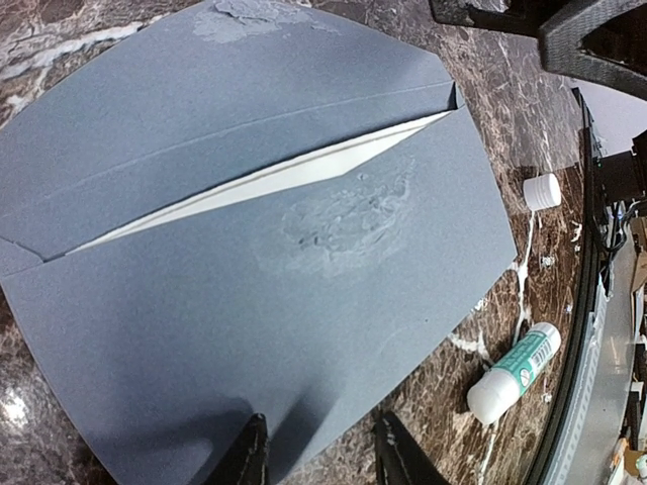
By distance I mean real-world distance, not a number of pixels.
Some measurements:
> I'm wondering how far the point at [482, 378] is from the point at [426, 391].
Estimated: 37 mm.
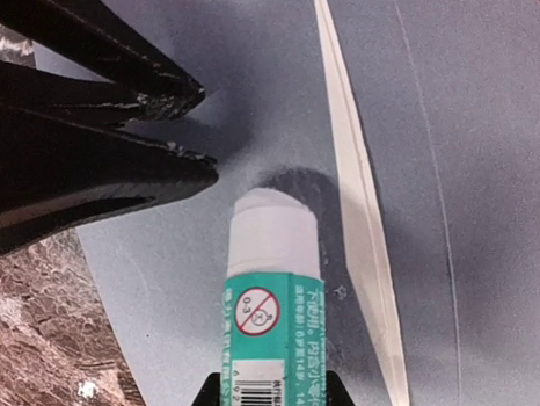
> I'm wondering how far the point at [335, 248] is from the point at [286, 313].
Estimated: 32 mm.
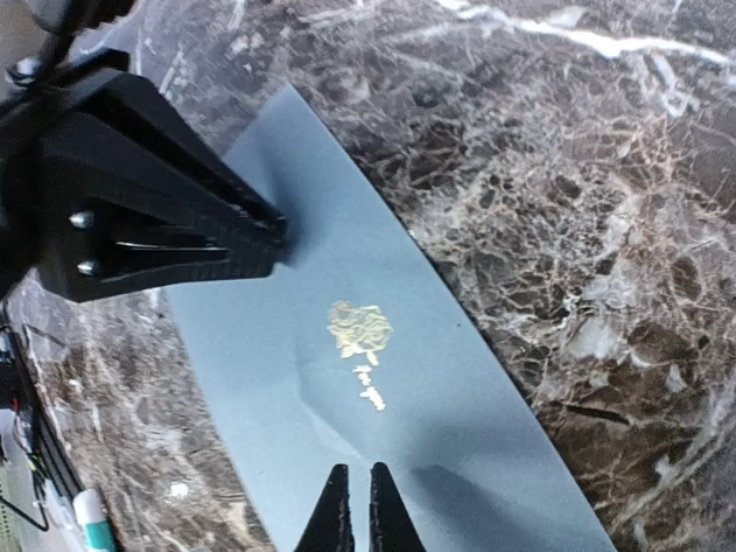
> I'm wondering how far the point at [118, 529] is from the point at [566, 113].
Estimated: 339 mm.
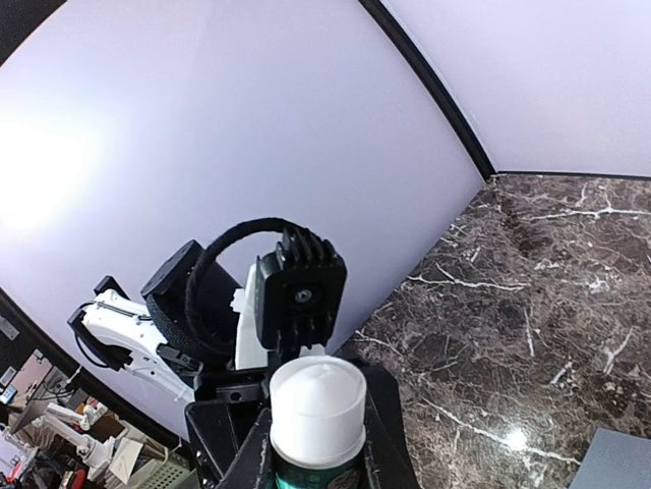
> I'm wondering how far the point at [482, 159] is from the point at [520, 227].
Estimated: 285 mm.
